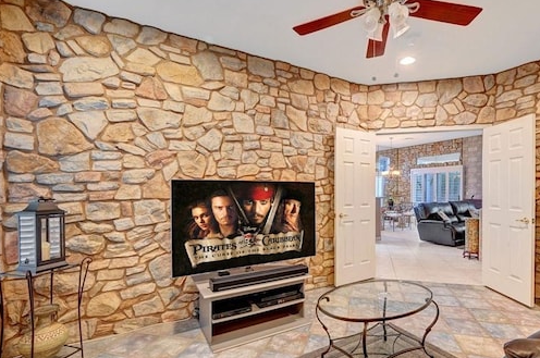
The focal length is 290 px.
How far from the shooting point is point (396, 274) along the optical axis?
4027 millimetres

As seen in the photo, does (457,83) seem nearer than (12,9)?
No

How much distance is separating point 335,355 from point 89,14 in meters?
3.41

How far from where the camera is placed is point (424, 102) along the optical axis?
3.74 m

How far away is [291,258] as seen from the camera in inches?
115

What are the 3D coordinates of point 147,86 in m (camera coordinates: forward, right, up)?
(2.80, -1.09, 0.83)

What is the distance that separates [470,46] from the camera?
278 cm

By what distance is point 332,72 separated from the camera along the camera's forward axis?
362 cm

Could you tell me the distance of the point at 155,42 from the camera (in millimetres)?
2853

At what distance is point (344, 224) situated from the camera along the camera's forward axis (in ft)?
11.9

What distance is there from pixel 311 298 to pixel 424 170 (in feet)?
25.8

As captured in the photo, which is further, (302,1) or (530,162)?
(530,162)

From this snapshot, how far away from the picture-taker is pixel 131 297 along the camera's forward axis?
268 centimetres

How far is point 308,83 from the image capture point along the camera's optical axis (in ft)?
11.8

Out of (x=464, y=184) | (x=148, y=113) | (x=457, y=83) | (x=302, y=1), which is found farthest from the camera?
(x=464, y=184)

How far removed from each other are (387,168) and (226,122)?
875 centimetres

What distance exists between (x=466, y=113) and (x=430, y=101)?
1.57 ft

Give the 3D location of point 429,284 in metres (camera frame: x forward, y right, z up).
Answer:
(3.54, 2.14, -1.41)

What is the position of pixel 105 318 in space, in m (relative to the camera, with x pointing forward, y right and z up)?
(2.59, -1.41, -1.22)

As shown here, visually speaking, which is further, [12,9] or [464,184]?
[464,184]

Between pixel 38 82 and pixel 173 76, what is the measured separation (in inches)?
39.4

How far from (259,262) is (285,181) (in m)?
0.89

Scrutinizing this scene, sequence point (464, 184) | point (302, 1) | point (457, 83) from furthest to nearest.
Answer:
point (464, 184) → point (457, 83) → point (302, 1)
